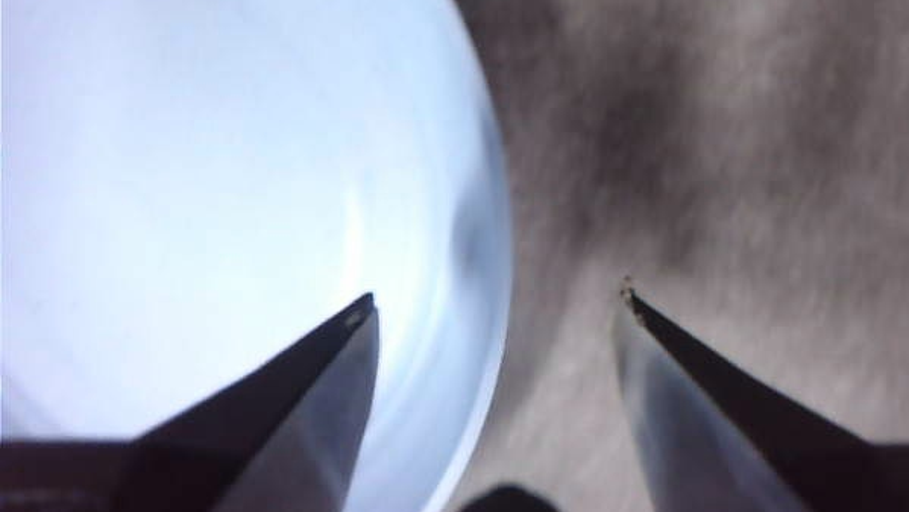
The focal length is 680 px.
Along the approach direction, how far is the plate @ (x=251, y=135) past the fingertips? No need to be exact.
approx. 53 mm

For the plate, what's the left/right correction for the gripper? No need to be exact.
60 mm left

Relative to the claw's center line in the wrist camera, how far up or down is the plate? No need to be exact.
22 mm up

